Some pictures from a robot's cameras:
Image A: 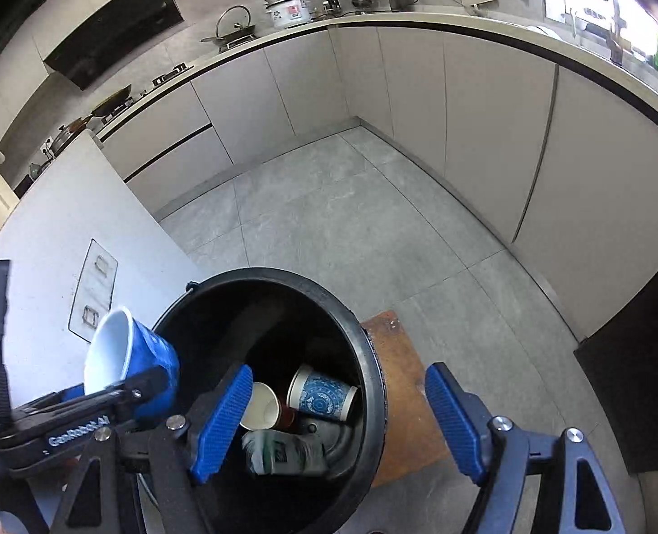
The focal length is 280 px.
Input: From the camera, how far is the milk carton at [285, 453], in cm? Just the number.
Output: 25.4
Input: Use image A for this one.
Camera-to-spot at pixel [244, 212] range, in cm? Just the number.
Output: 147.0
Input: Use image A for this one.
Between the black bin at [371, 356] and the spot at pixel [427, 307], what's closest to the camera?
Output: black bin at [371, 356]
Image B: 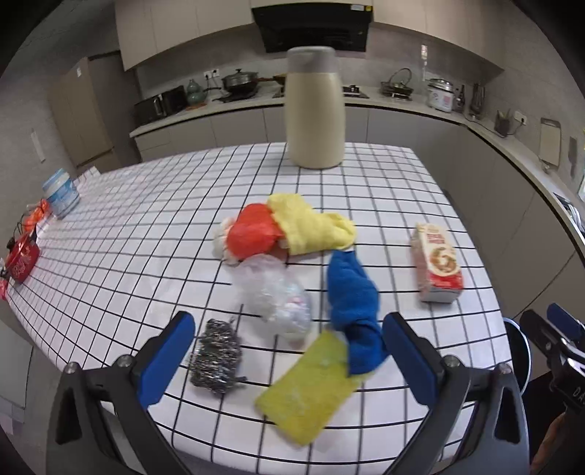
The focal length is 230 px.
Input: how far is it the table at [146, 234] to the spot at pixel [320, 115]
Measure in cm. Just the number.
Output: 40.1
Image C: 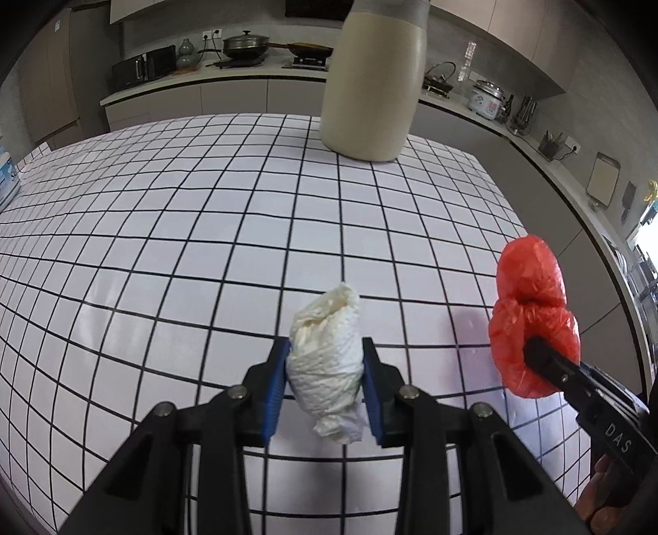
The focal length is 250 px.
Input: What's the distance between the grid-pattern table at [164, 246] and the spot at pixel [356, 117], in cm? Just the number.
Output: 26.3
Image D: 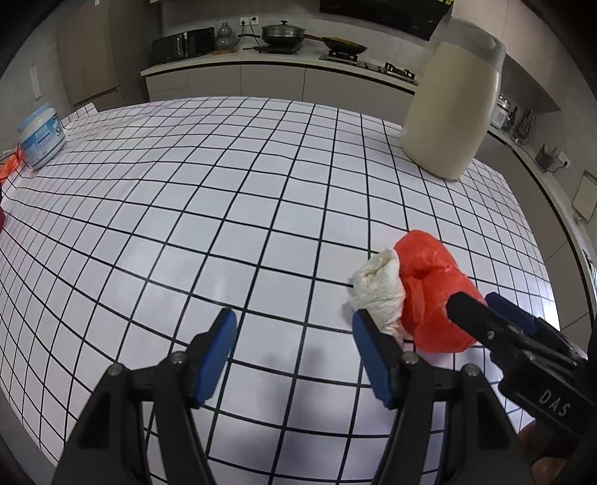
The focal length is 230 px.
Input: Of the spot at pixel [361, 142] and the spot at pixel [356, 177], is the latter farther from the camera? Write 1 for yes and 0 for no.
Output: 0
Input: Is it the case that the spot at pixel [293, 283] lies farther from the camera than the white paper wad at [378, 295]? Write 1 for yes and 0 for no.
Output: 1
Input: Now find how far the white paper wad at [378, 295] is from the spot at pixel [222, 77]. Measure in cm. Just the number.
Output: 173.1
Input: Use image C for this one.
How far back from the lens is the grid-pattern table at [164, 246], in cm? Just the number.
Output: 19.2
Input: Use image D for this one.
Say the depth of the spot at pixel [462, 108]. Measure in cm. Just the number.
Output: 19.0
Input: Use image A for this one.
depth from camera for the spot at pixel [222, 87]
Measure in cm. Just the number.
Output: 125.8
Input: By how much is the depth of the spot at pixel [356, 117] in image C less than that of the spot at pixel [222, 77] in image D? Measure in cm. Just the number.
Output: 92.6
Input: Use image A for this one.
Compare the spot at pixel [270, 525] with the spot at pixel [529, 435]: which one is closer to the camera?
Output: spot at pixel [529, 435]
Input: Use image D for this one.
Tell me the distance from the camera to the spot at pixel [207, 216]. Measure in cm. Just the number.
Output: 20.8
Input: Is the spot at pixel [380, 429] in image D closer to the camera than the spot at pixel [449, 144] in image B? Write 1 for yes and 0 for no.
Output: 1
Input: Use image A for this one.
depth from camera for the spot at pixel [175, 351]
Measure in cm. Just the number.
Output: 24.7
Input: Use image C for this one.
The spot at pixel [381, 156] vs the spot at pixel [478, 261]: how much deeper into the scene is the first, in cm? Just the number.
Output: 7.5
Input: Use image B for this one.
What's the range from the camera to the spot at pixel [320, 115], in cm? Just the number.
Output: 36.7
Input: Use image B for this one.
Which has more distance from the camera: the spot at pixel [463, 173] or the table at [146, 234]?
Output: spot at pixel [463, 173]
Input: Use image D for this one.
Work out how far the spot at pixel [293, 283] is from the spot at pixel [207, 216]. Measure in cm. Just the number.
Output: 10.6
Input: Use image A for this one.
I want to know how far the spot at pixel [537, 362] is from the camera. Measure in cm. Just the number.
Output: 67.4
